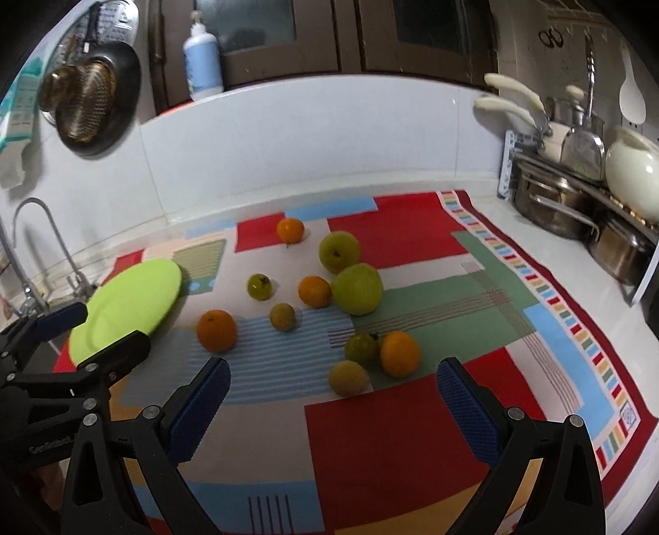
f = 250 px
- Need depth of the green fruit at [361, 348] from the camera.
(1) 7.7 cm (2) 31.4 cm (3) 12.2 cm (4) 19.6 cm
- 4
- Tell me the distance from the viewpoint to the orange at [400, 354].
(1) 28.6 cm (2) 11.8 cm (3) 18.4 cm
- 3
- Distance of the lime green plate at [128, 303] from the lens?
(1) 42.3 cm (2) 61.5 cm (3) 89.5 cm (4) 29.1 cm
- 4
- The small brown fruit at [348, 377] and pixel [544, 305]: how much farther off is the second one?
(1) 3.5 cm (2) 5.1 cm
- 2
- Give me the depth of pixel [435, 422].
(1) 32.3 cm (2) 7.8 cm (3) 15.9 cm
- 3
- Measure the straight-line distance from the orange at [400, 354] to the small brown fruit at [348, 377].
(1) 4.3 cm (2) 6.5 cm
- 1
